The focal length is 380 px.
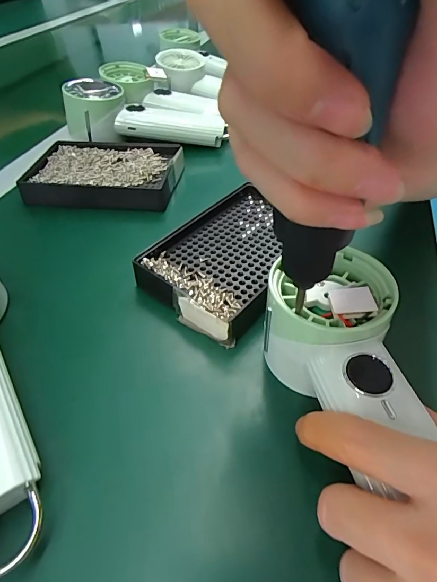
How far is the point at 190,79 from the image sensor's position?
1.543 ft

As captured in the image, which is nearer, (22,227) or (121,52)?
(22,227)

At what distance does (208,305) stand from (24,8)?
63.09 inches

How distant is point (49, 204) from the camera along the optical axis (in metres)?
0.354

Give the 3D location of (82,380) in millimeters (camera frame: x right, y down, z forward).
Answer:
(-99, 65, 280)

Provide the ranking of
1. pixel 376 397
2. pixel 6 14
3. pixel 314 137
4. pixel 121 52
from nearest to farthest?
pixel 314 137, pixel 376 397, pixel 6 14, pixel 121 52

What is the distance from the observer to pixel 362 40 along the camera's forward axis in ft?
0.288

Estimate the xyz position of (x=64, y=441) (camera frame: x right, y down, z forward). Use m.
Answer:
(-0.102, 0.099, 0.256)

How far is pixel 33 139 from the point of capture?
1.409 m

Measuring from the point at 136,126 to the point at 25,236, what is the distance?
0.172m

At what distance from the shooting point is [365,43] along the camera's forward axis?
0.088m

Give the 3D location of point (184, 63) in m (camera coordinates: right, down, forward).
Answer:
(-0.044, -0.294, 0.471)

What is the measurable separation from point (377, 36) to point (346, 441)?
132 mm

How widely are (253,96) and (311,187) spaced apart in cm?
3.0

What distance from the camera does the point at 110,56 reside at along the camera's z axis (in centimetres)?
157.8

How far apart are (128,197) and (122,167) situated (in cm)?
5.9

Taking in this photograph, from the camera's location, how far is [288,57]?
0.082m

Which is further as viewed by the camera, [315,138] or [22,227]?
[22,227]

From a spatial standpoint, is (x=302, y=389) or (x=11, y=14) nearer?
(x=302, y=389)

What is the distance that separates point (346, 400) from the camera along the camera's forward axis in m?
0.170

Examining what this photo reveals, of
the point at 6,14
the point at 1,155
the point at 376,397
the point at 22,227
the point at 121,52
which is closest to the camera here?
the point at 376,397

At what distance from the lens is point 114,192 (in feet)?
1.098

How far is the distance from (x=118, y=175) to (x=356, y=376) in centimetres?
29.0
